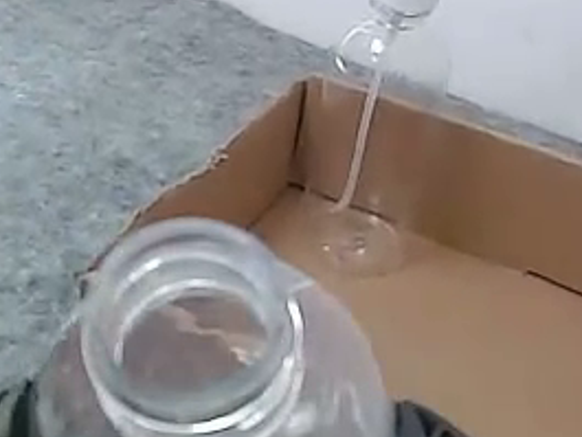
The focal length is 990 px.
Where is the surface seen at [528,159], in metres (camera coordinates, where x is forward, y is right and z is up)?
(0.352, 0.081, 0.020)

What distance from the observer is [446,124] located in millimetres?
354

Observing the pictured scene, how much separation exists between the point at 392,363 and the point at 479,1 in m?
0.21

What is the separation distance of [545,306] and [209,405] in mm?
270

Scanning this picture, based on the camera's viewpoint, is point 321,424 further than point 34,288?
No

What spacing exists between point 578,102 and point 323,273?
179 mm

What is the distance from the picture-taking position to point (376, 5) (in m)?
0.33

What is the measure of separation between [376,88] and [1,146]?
0.15m

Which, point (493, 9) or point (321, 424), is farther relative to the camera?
point (493, 9)

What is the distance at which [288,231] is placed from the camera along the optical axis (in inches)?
14.41

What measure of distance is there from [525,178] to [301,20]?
0.20m

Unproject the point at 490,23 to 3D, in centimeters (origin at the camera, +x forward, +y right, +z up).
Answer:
(46.6, 9.1, 9.0)

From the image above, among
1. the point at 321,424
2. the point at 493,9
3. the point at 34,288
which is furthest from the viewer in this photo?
the point at 493,9

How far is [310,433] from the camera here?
0.11 meters

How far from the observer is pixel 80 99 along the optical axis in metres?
0.41

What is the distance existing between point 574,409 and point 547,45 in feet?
0.65

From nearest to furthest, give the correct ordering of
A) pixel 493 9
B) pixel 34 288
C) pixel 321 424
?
pixel 321 424, pixel 34 288, pixel 493 9

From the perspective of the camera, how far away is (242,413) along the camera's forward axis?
10.3 cm

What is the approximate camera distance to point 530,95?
474 mm

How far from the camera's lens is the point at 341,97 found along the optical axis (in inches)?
14.07

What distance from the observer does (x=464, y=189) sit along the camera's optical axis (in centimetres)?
36.3

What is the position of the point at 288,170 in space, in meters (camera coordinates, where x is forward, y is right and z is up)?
(0.381, -0.001, 0.019)
